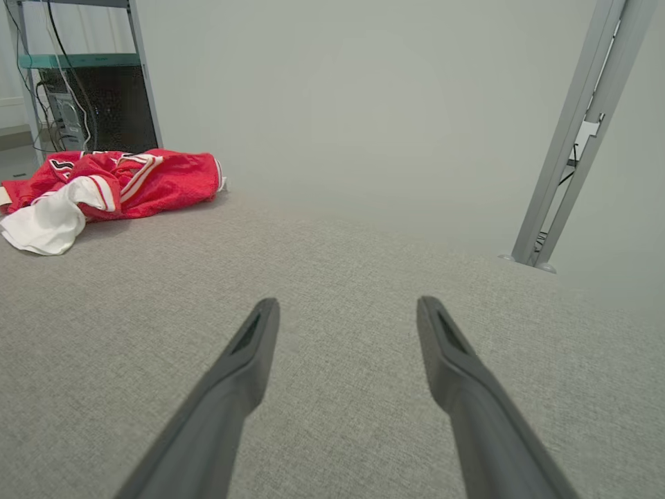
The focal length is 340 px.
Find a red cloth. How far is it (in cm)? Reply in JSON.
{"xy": [159, 181], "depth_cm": 40.7}
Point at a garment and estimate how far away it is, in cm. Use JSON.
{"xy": [101, 186], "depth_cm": 34.7}
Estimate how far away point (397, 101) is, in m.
0.630
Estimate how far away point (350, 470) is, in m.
0.166
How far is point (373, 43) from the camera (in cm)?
60.5
